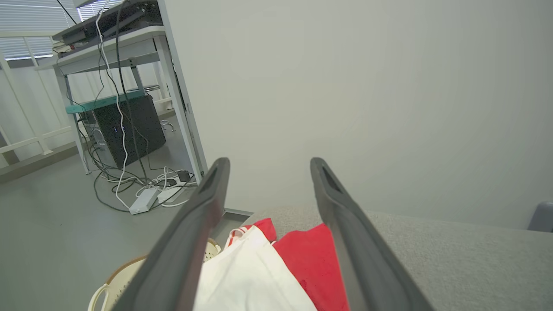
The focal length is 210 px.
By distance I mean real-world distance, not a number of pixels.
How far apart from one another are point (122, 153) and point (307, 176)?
1453 millimetres

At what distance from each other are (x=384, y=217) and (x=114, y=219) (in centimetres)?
119.2

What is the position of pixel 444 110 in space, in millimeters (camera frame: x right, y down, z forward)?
(379, -88, 463)

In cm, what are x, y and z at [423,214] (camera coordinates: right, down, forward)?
(40.6, 17.6, 57.1)

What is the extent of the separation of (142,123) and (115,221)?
866mm

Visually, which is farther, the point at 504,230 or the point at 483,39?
the point at 483,39

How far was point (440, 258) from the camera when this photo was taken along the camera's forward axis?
0.811ft

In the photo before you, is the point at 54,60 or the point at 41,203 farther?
the point at 41,203

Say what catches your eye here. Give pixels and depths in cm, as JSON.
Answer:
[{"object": "black computer tower", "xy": [129, 129], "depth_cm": 152.2}, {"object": "desk", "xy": [112, 43], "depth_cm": 78.8}, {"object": "cream basket", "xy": [108, 287], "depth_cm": 54.0}, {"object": "garment", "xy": [309, 259], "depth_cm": 22.1}]

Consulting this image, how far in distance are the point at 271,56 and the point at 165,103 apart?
2664 mm

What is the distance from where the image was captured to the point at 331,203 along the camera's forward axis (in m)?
0.077

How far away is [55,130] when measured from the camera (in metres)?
1.860

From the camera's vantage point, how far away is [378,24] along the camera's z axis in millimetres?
445

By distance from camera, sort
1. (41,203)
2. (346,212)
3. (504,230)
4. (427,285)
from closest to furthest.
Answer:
1. (346,212)
2. (427,285)
3. (504,230)
4. (41,203)

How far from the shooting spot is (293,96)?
1.883ft

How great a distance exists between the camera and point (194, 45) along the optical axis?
612 millimetres

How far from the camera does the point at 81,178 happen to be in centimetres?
146.9

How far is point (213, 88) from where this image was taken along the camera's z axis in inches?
25.63
